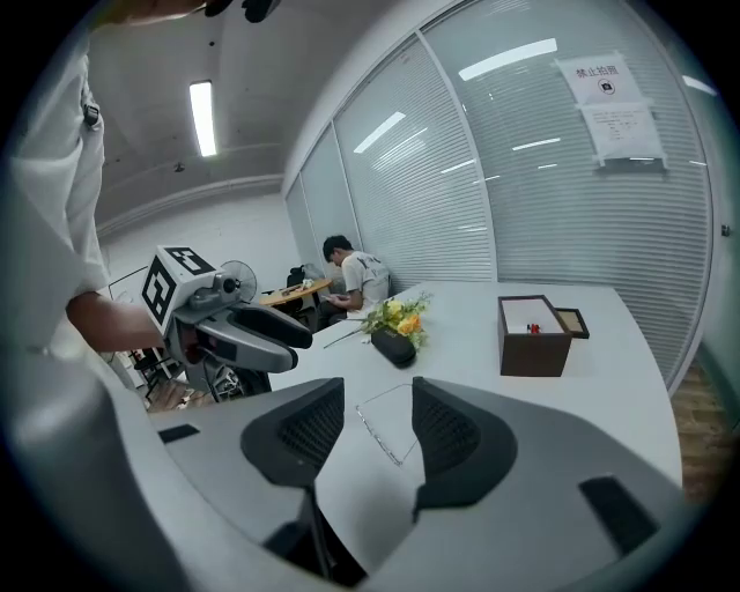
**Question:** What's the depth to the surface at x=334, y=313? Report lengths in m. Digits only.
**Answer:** 1.409

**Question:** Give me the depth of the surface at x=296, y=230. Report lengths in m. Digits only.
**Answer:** 3.047

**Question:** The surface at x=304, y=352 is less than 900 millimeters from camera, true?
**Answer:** Yep

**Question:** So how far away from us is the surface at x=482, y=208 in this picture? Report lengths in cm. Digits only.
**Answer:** 73.8

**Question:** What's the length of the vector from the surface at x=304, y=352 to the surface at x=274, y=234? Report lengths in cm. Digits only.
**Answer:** 332.9

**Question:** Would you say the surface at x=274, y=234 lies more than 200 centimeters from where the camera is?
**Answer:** Yep

